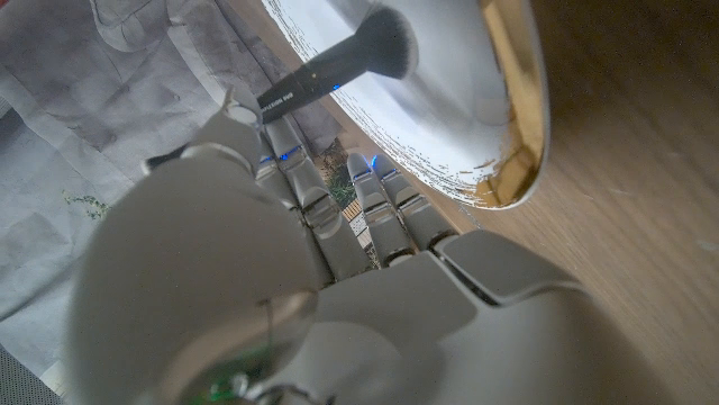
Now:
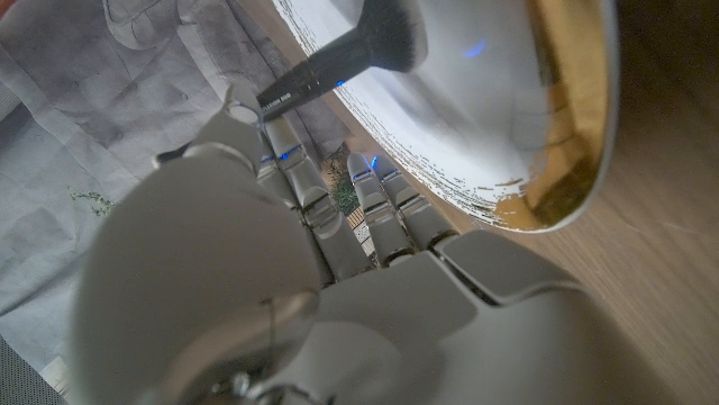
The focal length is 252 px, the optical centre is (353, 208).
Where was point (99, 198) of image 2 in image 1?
[94, 201]
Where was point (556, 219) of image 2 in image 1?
[523, 193]
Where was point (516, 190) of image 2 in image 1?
[490, 171]
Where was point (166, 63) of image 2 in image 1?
[157, 65]
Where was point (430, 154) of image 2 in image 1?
[417, 144]
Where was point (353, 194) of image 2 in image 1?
[347, 189]
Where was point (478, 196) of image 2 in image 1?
[460, 180]
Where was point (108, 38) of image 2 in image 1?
[98, 41]
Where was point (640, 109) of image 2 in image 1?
[577, 89]
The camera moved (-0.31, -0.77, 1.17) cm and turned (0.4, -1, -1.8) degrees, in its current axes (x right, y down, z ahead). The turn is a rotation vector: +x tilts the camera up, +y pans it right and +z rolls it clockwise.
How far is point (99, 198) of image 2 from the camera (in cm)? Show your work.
Match in image 1: (94, 201)
Lens distortion: small
Corrected for the turn = (94, 201) rotated by (-0.4, 1, 1.8) degrees = (103, 195)
Disparity in x = 103 - 99 = 4 px, too small to triangulate
Depth by eye: about 54.2 cm
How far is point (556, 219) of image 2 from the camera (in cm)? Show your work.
Match in image 1: (523, 193)
Lens distortion: small
Corrected for the turn = (523, 193) rotated by (-0.4, 1, 1.8) degrees = (530, 200)
Disparity in x = 530 - 556 = -26 px
Pixels from centre = 530 - 353 = 177 px
Depth = (focal length * move right - pixels from centre * move ahead) / disparity = (252 * (-0.31) - 177 * 1.17) / (-26) = (-78.12 - 207.09) / (-26) = -285.21 / (-26) = 11.0 cm
